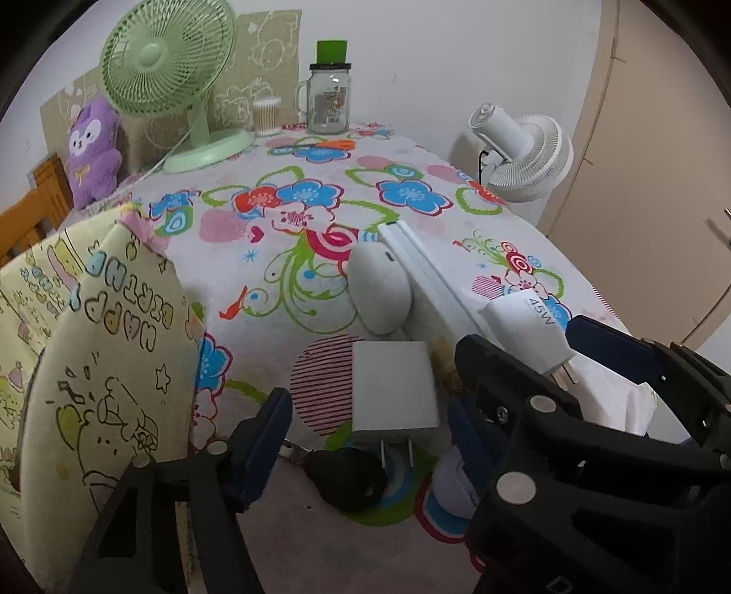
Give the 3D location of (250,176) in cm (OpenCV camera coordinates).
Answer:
(-14.9, -18.1, 30.0)

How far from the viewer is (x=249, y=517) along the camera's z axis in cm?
9.9

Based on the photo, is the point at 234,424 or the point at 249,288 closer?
the point at 234,424

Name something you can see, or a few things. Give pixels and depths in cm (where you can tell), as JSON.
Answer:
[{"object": "long white flat case", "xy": [434, 279], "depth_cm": 14.2}, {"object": "white oval earbud case", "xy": [379, 288], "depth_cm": 14.2}, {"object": "glass jar", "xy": [327, 101]}, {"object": "green desk fan", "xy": [169, 78]}, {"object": "purple plush", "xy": [92, 146]}, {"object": "cotton swab tub", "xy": [267, 117], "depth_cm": 39.5}]

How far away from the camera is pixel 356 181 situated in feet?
0.96

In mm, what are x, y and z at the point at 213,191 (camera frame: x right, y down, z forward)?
(-186, -153, 275)

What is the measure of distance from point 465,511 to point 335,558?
0.207 ft

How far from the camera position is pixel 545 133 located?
48.0 centimetres

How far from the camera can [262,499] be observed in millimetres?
106

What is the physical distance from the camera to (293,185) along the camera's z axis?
0.28 meters

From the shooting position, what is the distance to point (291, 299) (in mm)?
181

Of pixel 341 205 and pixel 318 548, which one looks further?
pixel 341 205

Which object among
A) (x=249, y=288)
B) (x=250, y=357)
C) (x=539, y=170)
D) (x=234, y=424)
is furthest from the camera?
(x=539, y=170)

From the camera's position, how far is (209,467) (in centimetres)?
6.2

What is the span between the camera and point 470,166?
0.75m

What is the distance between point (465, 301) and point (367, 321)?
6.0 cm

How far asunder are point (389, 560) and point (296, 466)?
0.210 ft

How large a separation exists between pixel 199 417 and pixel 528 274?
0.27 m
